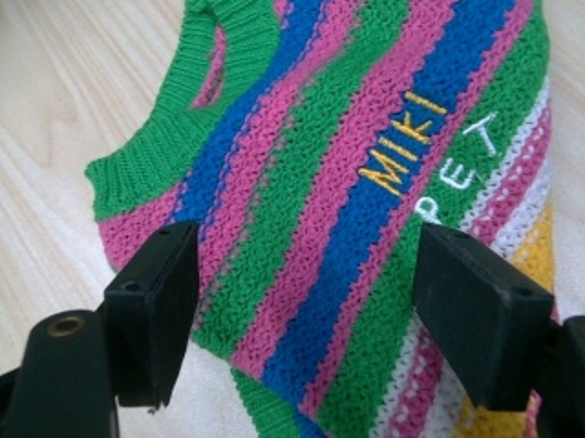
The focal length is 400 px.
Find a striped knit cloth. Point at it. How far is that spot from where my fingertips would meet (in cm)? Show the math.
Where the fingertips would meet: at (299, 249), depth ≈ 11.2 cm
Striped knit cloth: at (382, 132), depth ≈ 12.1 cm
Forward = object depth - fingertip depth = 12.1 - 11.2 = 0.9 cm
Right of the fingertips ≈ 2.6 cm
Down from the fingertips ≈ -3.5 cm
Total distance = √(forward² + right² + down²) = √(0.9² + 2.6² + (-3.5)²) = 4.5 cm
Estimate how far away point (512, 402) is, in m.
0.07
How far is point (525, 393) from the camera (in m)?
0.07
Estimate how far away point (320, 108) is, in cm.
12.4
